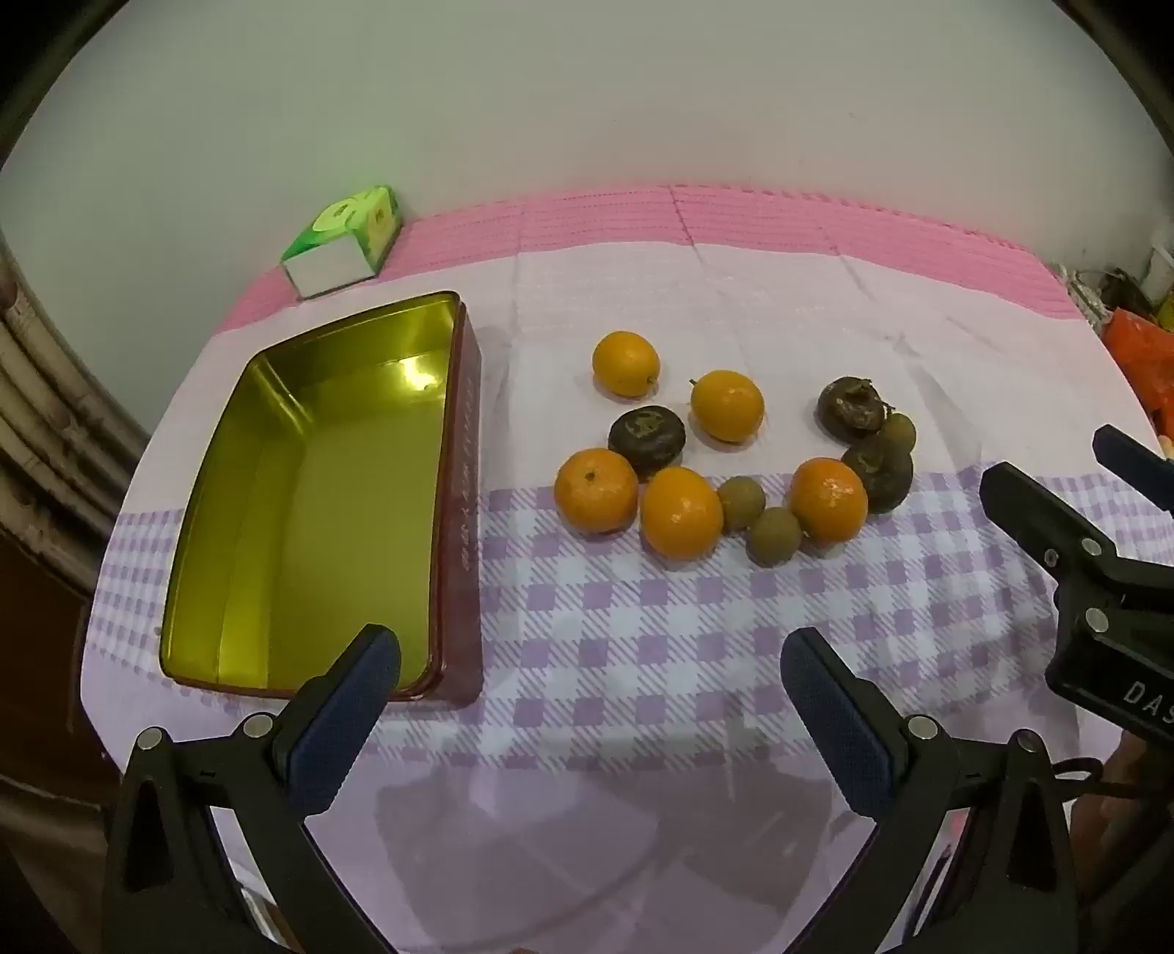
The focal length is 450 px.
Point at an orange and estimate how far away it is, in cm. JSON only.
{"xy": [682, 508], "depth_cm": 18.5}
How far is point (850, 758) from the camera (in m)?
0.066
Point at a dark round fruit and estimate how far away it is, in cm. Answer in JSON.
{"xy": [646, 435], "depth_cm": 21.6}
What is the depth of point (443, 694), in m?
0.149
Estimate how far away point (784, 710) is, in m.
0.164
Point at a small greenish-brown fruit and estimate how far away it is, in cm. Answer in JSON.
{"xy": [743, 498], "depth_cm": 19.6}
